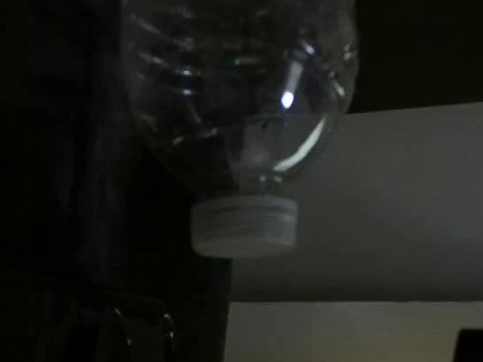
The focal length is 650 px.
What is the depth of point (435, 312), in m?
0.715
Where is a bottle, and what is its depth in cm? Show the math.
Pixel: (242, 68)
Edge pixels: (128, 106), (349, 106)
Span in the image = 349 - 128 = 221 px
Physical span ≈ 5.7 cm
Depth = focal length · physical span / span in the image = 650 · 5.7 / 221 = 16.8 cm
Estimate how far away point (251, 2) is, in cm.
15.4
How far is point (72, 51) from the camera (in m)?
0.252
